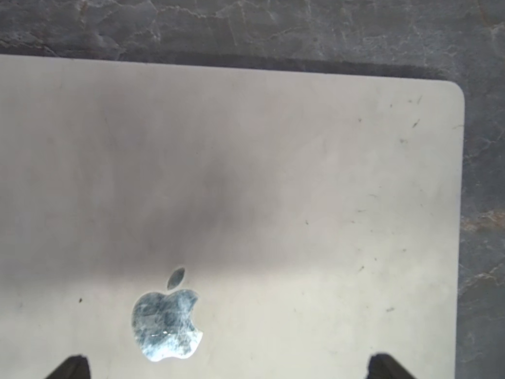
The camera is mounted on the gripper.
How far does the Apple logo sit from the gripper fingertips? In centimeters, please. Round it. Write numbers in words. Six centimetres
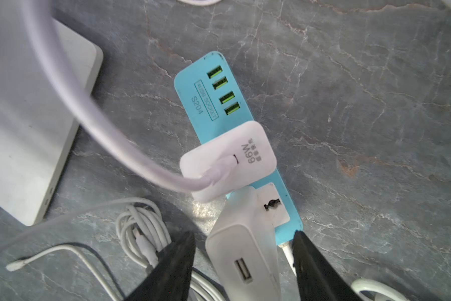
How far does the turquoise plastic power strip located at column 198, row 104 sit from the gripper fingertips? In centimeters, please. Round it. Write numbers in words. Ten centimetres
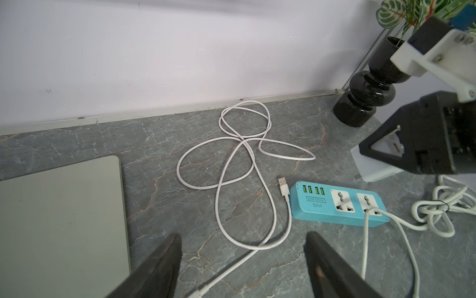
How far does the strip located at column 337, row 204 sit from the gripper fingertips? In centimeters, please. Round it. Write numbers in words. Twenty-four centimetres
